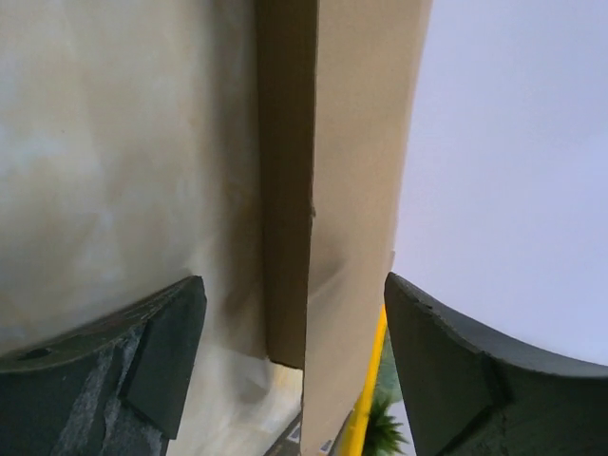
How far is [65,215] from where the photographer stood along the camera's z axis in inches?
3.64

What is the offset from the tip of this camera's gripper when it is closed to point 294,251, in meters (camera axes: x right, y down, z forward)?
(-0.001, -0.010, 0.041)

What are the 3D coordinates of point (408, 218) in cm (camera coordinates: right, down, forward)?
(21.2, -2.5, 75.8)

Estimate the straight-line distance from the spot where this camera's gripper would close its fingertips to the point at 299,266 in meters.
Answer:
0.042

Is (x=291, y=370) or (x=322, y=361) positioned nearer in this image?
(x=322, y=361)

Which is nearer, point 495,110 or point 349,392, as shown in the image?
point 349,392

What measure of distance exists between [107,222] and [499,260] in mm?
772

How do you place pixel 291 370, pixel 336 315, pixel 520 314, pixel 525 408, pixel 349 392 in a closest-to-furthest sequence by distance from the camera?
1. pixel 525 408
2. pixel 336 315
3. pixel 349 392
4. pixel 291 370
5. pixel 520 314

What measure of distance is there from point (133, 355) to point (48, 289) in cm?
2.9

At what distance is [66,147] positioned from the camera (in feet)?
0.296

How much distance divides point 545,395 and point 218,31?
0.491ft

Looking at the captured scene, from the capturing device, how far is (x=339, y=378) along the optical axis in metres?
0.214

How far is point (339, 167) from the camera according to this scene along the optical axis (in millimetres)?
142

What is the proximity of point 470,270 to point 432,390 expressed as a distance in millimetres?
741

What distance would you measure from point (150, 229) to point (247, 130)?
0.074m

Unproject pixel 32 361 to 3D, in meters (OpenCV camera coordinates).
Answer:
(-0.049, 0.024, 0.066)

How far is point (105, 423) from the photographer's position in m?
0.072

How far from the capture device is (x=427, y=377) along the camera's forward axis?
0.101 meters

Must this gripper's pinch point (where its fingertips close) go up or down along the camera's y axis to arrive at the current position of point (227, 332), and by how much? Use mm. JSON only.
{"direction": "down", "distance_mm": 31}

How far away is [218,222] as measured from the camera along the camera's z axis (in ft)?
0.533

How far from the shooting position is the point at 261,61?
0.161 m

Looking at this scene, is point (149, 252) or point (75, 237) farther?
point (149, 252)

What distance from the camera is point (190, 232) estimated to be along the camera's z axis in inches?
5.69

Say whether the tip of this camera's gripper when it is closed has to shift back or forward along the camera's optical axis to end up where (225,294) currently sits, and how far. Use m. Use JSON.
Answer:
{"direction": "forward", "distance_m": 0.031}

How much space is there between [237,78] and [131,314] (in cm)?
10.8

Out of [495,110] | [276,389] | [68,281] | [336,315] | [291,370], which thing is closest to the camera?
[68,281]

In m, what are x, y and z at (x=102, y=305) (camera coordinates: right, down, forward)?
(-0.059, 0.022, 0.108)
